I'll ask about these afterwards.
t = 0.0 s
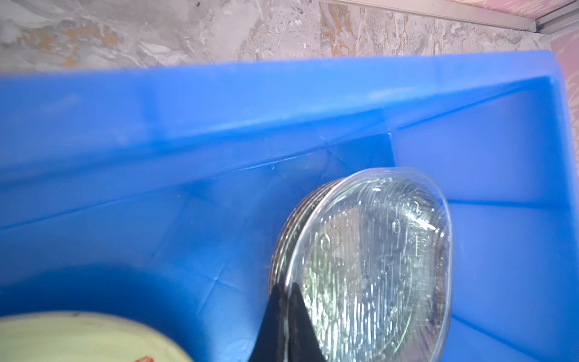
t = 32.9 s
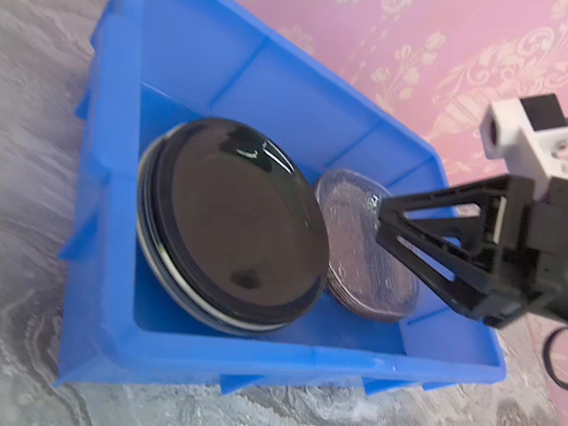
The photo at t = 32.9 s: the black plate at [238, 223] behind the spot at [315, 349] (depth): 0.090 m
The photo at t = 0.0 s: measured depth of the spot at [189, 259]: 0.116 m
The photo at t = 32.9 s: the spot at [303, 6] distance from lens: 0.491 m
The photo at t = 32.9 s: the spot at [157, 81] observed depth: 0.357 m
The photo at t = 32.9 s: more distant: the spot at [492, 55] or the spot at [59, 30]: the spot at [492, 55]
